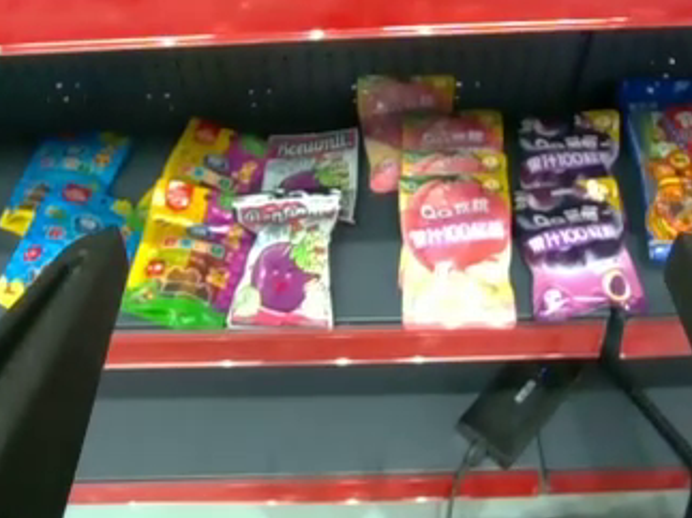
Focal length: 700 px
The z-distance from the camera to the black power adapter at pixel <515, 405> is 101.5 cm.
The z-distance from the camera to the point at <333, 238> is 75.8 cm.
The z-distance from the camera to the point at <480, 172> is 74.7 cm.
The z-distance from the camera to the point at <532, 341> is 70.2 cm.
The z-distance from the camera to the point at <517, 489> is 102.3 cm.
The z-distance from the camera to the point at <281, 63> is 80.0 cm.
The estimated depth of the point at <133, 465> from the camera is 102.5 cm.
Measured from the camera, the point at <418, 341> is 70.5 cm away.
